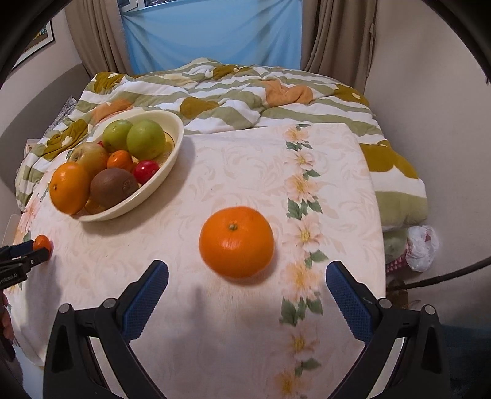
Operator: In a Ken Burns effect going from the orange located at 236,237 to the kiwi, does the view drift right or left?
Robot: left
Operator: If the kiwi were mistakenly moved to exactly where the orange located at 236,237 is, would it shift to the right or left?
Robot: right
